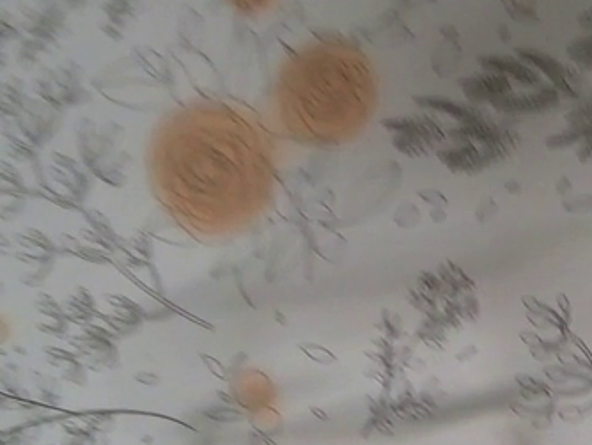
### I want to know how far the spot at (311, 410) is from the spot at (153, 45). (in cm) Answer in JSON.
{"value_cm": 11.4}

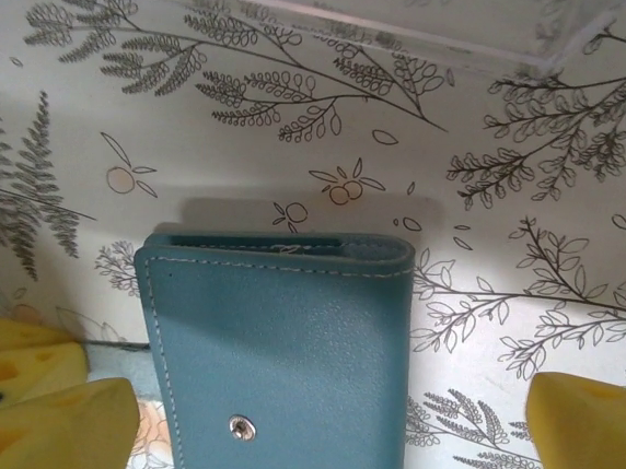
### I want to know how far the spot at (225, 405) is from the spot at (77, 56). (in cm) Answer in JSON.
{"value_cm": 10.3}

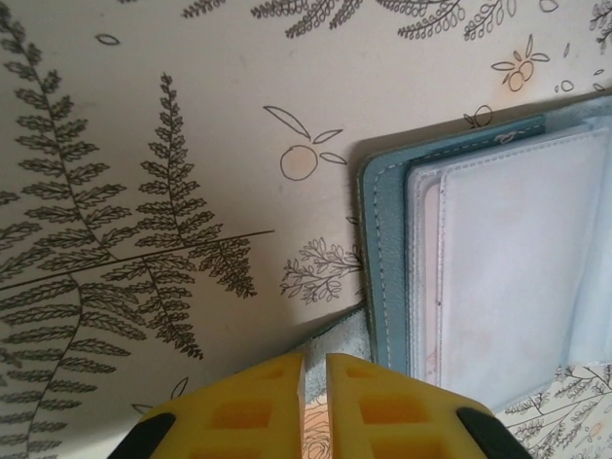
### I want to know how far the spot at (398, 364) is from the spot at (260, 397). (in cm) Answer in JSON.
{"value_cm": 5.3}

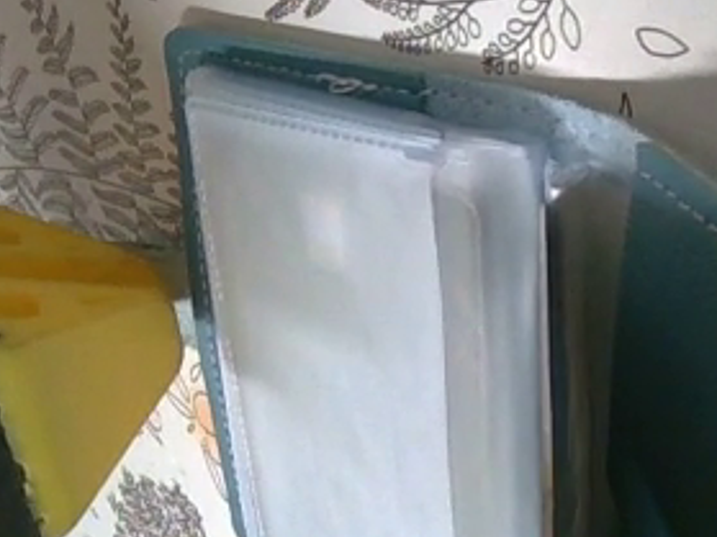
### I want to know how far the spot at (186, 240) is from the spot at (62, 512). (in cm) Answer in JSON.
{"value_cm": 4.9}

